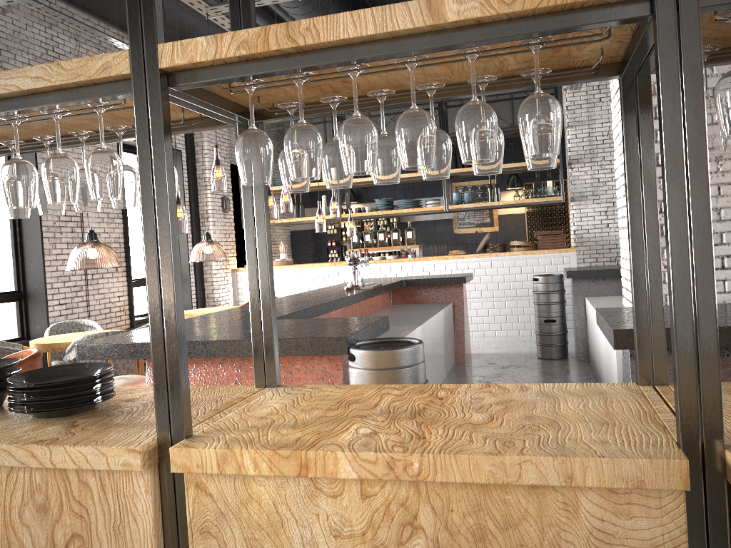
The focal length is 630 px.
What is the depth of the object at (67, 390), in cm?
200.5
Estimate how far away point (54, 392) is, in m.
1.984
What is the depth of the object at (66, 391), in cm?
200.6
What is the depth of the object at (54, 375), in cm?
200.6
